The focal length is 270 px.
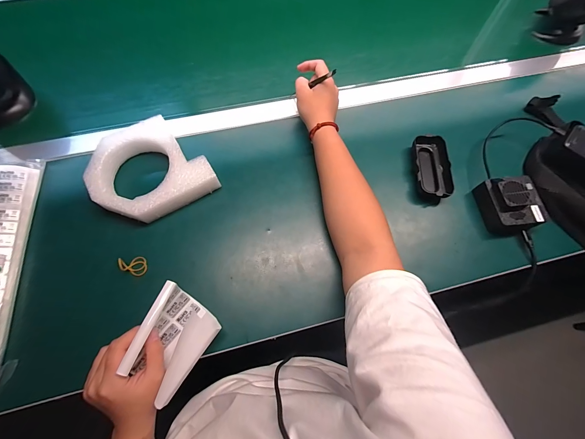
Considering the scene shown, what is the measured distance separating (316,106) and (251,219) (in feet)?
0.676

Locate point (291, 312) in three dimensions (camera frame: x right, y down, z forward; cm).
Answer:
(-0.1, 12.7, 37.0)

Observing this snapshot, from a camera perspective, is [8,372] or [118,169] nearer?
[8,372]

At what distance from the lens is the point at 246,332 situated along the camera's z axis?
355 mm

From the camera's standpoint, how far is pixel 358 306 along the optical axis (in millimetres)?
277

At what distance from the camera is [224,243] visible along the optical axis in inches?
15.83

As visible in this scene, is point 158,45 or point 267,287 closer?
point 267,287

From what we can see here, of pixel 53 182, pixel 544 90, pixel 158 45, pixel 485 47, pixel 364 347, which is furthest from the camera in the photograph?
pixel 485 47

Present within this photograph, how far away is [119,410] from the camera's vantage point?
295mm

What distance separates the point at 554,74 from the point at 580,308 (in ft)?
3.137

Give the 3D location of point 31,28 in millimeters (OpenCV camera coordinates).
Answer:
(-526, -383, 541)

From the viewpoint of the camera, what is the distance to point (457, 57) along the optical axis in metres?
1.122

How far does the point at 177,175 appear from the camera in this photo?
393 mm

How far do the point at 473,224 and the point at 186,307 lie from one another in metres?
0.445

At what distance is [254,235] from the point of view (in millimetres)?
407

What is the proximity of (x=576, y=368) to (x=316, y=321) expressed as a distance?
1.404 m

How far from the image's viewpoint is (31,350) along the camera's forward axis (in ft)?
1.118

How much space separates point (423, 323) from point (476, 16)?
50.67 inches

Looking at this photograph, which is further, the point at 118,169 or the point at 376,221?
the point at 118,169

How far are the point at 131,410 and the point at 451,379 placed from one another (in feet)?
1.070

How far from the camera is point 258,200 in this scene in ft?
1.397

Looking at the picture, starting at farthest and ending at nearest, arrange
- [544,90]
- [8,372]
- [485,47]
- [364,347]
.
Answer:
[485,47]
[544,90]
[8,372]
[364,347]

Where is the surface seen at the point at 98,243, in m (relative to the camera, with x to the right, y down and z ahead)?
(-0.285, 0.036, 0.396)
